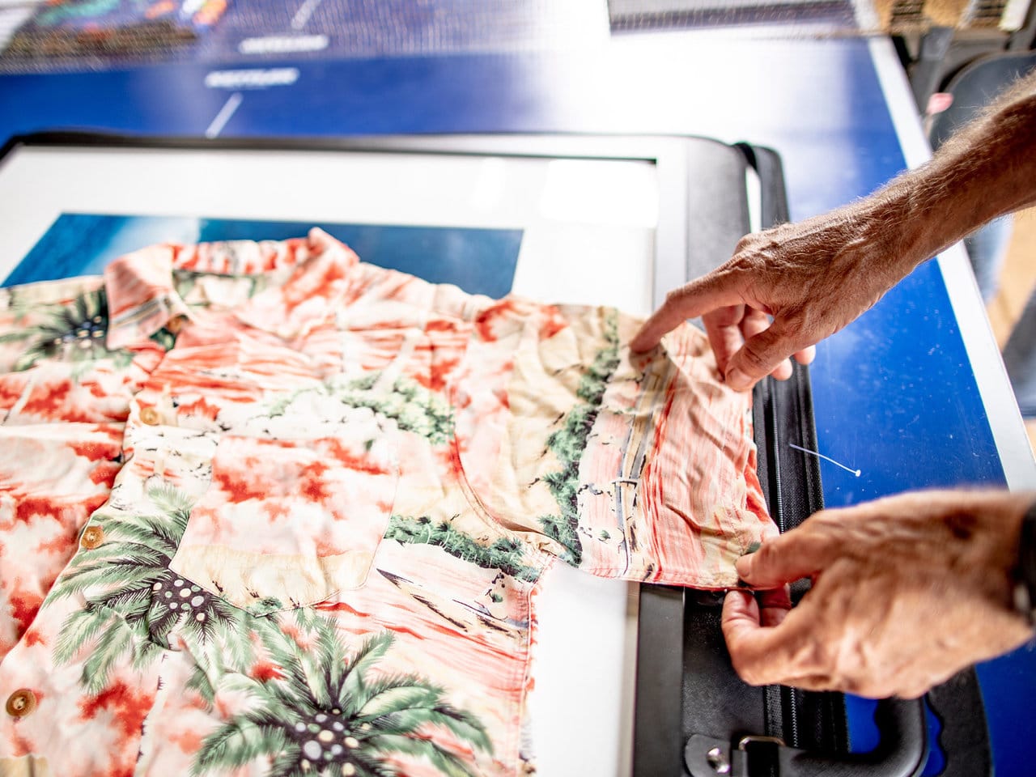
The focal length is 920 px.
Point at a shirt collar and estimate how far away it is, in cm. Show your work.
Location: (266, 310)
Opposite edges: (109, 295), (358, 260)
Size in pixels = sqrt((358 - 109)**2 + (295 - 260)**2) = 251 px
Real size ~ 20.0 cm
Distance from the camera = focal length * real size / size in pixels = 920 * 20.0 / 251 = 73.3 cm
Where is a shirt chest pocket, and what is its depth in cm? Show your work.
Location: (290, 518)
Opposite edges: (180, 574), (394, 462)
Size in pixels = sqrt((394 - 180)**2 + (574 - 462)**2) = 242 px
Real size ~ 15.5 cm
Distance from the camera = focal length * real size / size in pixels = 920 * 15.5 / 242 = 58.9 cm
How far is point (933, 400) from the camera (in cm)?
70.9
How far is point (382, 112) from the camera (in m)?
1.046
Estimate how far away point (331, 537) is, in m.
0.579
